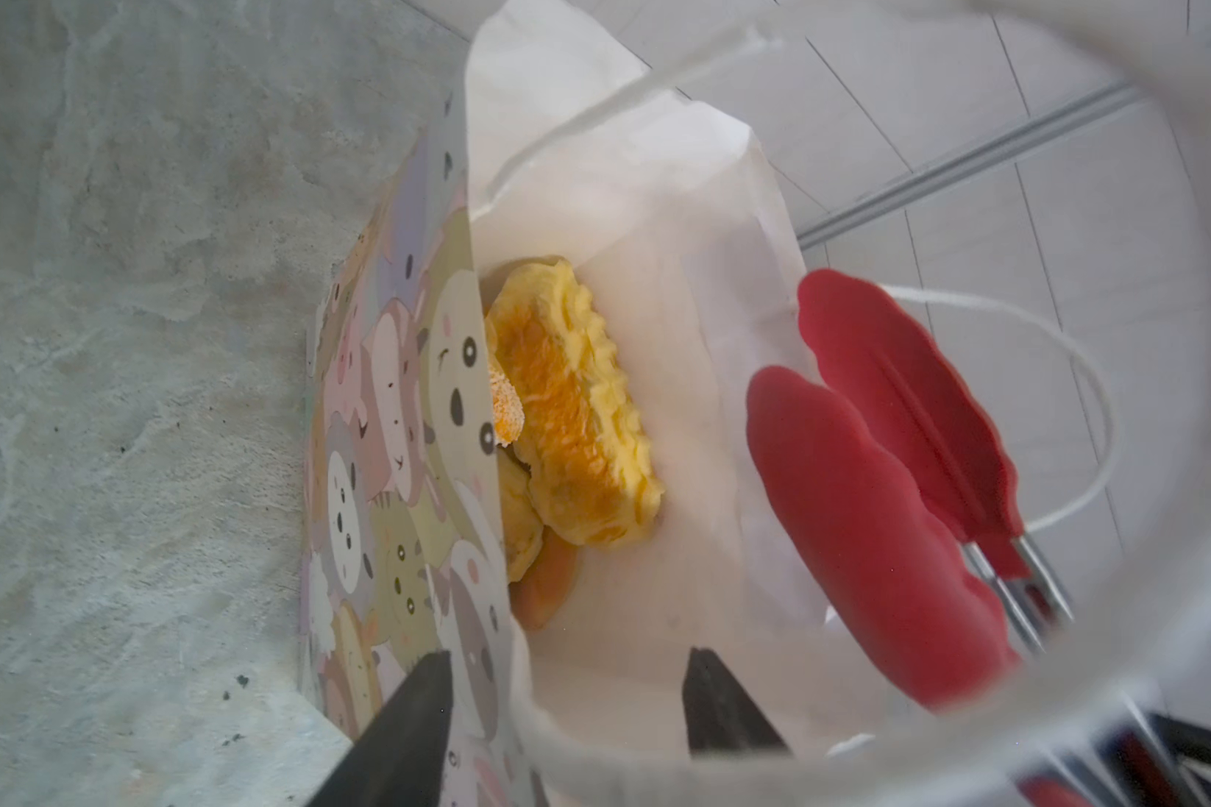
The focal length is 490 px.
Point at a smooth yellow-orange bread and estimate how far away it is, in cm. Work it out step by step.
Position in the image: (586, 449)
Opposite edges: (520, 267), (615, 545)
Span in the image = √((615 - 520)² + (545 - 267)²) = 294 px
Physical span ≈ 14.0 cm
Depth = focal length · physical span / span in the image = 490 · 14.0 / 294 = 23.3 cm
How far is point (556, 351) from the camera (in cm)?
24.9
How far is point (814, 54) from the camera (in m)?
0.56
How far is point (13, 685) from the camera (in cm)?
21.6
